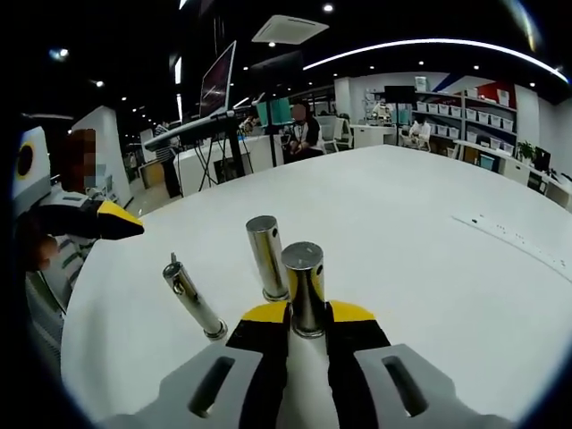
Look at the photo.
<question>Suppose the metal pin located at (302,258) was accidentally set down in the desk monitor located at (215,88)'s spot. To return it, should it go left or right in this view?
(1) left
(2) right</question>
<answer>(2) right</answer>
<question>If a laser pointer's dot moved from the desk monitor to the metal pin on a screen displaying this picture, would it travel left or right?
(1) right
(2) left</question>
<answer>(1) right</answer>
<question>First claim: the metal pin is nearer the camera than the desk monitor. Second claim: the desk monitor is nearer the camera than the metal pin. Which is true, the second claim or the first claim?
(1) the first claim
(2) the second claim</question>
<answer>(1) the first claim</answer>
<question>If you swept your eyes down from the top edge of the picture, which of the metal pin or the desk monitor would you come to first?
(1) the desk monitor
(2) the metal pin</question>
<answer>(1) the desk monitor</answer>
